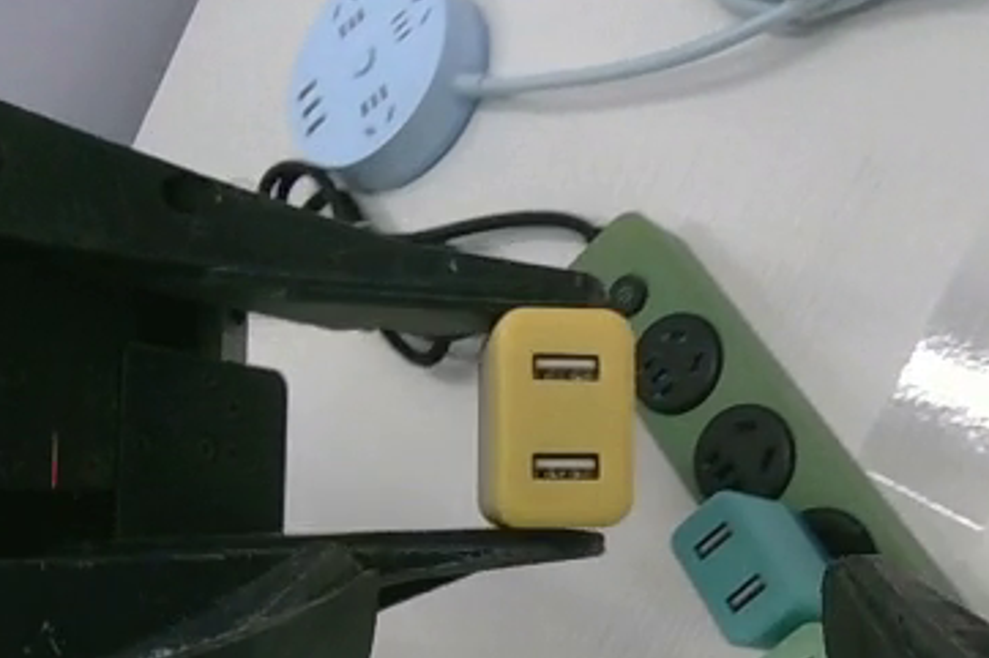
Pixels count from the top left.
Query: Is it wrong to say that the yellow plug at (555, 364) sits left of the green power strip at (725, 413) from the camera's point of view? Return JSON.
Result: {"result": "no"}
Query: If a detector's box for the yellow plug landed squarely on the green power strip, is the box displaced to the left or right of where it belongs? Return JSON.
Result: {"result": "right"}
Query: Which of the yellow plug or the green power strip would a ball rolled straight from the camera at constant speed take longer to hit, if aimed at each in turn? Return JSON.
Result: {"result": "the green power strip"}
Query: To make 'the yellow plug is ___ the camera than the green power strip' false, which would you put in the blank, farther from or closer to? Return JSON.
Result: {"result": "farther from"}
